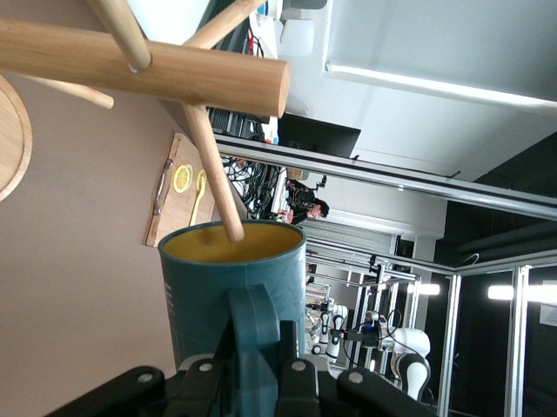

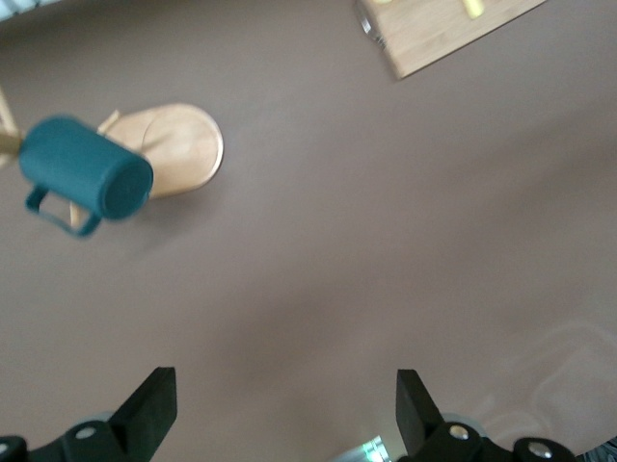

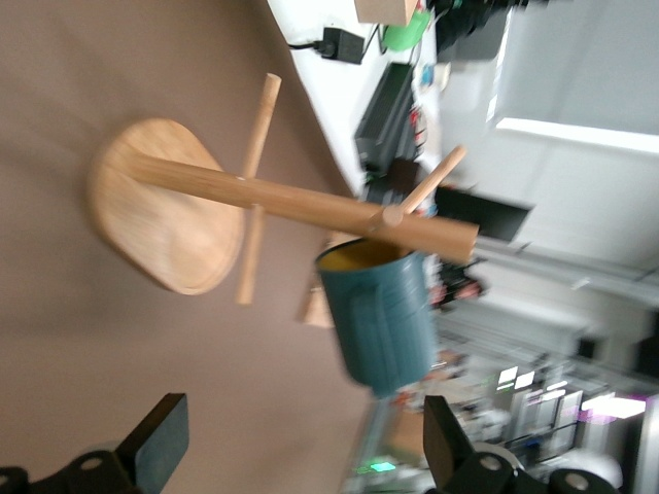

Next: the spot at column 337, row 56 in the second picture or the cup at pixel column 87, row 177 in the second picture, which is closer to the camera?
The cup at pixel column 87, row 177 in the second picture
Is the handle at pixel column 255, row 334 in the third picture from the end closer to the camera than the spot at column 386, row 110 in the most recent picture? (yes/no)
Yes
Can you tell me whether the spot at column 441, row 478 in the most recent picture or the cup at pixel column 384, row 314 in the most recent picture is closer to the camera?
The spot at column 441, row 478 in the most recent picture
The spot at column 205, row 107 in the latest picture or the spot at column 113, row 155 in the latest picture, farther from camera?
The spot at column 205, row 107 in the latest picture
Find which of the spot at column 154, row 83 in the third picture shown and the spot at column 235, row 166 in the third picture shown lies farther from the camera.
The spot at column 235, row 166 in the third picture shown
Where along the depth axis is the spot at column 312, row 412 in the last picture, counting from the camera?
105.9 centimetres
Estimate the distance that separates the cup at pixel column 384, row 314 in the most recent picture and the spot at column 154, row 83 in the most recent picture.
28.1 centimetres
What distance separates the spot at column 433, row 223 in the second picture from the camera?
69.9 centimetres
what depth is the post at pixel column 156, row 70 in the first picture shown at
14.3 centimetres
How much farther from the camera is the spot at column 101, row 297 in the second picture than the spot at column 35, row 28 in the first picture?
48.0 centimetres
